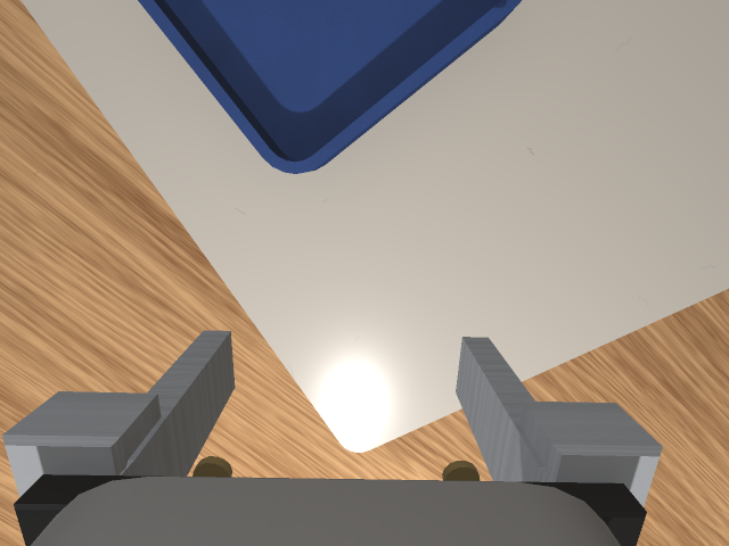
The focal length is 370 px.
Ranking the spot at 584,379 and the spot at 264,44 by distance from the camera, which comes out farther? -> My answer is the spot at 584,379.
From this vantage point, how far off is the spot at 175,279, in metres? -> Approximately 0.230m.
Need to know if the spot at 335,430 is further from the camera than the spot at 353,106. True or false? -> True
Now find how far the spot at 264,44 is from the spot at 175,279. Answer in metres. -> Close to 0.142m.
